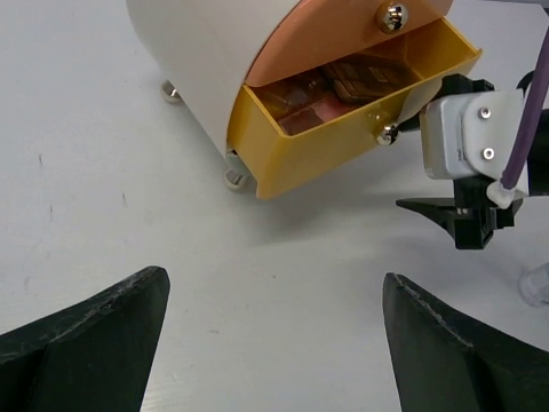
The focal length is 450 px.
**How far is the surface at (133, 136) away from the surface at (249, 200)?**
13.6 cm.

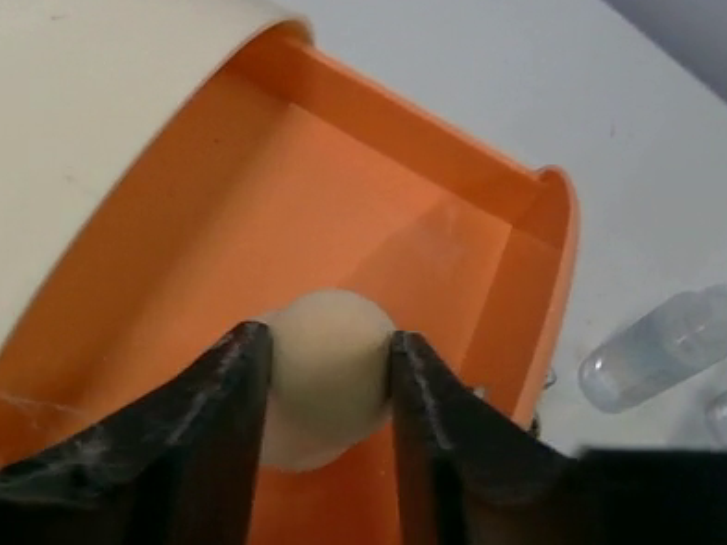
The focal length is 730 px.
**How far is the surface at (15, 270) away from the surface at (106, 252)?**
8.0 cm.

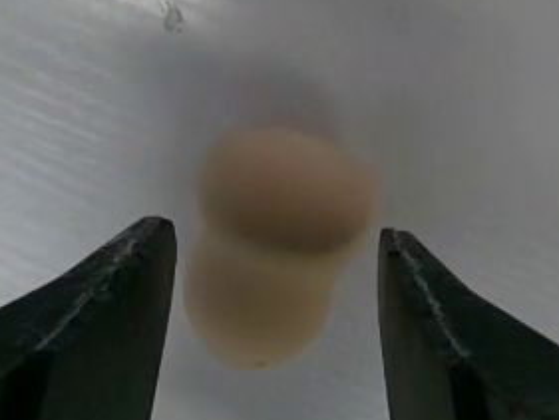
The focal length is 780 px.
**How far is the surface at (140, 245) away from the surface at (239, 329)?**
5.5 cm.

